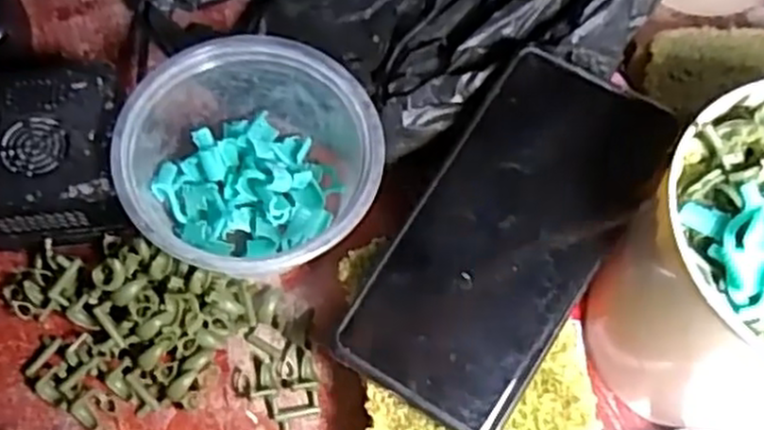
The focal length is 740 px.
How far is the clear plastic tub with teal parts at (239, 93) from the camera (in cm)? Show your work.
Opposite edges: (110, 157), (384, 157)
True size: about 13.0 cm
Size in the image = 384 - 110 = 274 px
Distance from the camera = focal length * true size / size in the image = 740 * 13.0 / 274 = 35.1 cm
